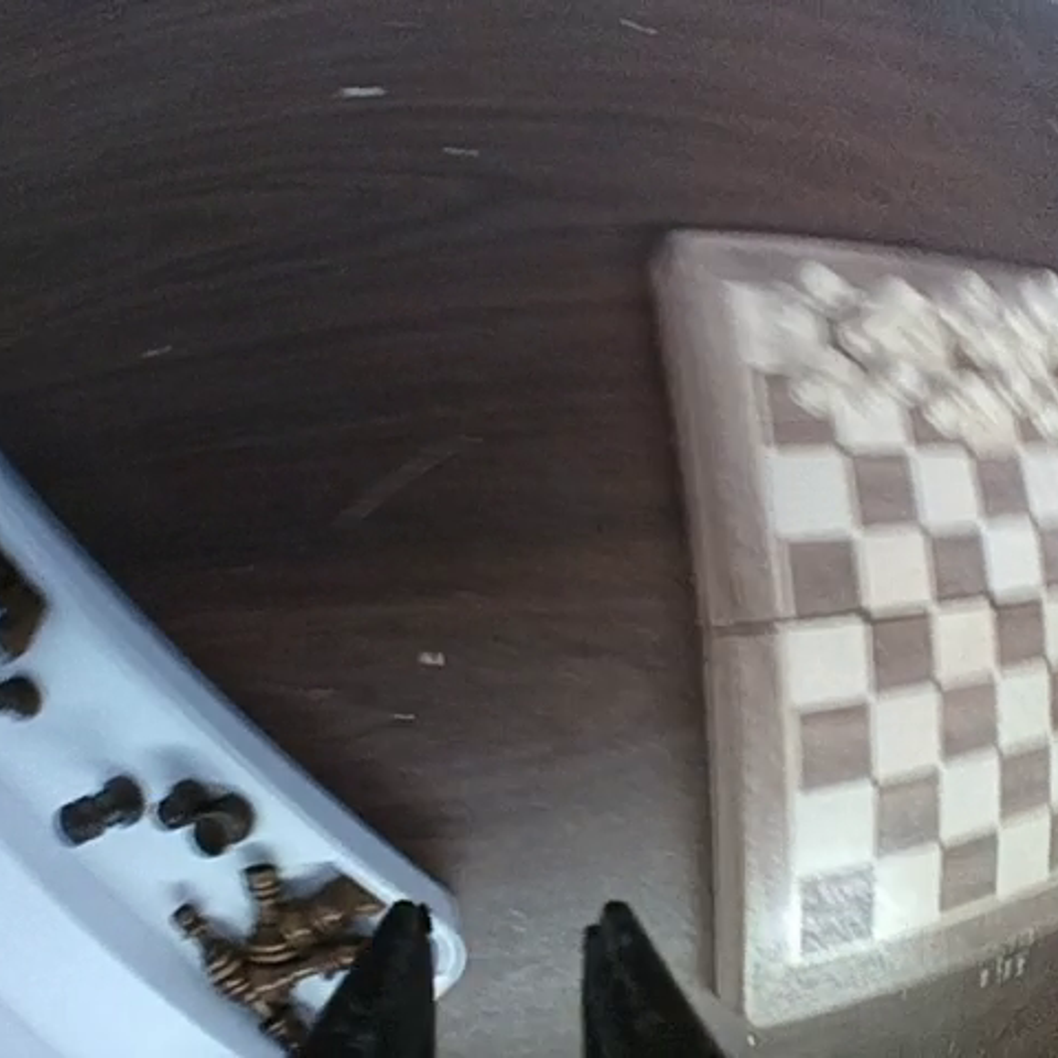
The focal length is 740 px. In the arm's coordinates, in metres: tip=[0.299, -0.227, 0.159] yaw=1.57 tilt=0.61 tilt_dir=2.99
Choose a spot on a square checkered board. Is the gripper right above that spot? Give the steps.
Square checkered board: at (979, 640)
Spot straight below the gripper: (462, 788)
Offset right in the image ≈ 0.189 m
Offset up in the image ≈ 0.046 m
Image right, in the arm's axes = (cos(yaw), sin(yaw)) = (cos(1.57), sin(1.57)) = (0.001, 1.000)
Image up, in the arm's axes = (-sin(yaw), cos(yaw)) = (-1.000, 0.001)
Move = offset right × image right + offset up × image up = 0.189 × (0.001, 1.000) + 0.046 × (-1.000, 0.001) = (-0.046, 0.189) m
Goal = tip + move = (0.299, -0.227) + (-0.046, 0.189) = (0.253, -0.038) m
Length of the move = √((-0.046)² + 0.189²) = 0.195 m
Lined up (within 0.02 m)? 0.195 ≥ 0.02, so no
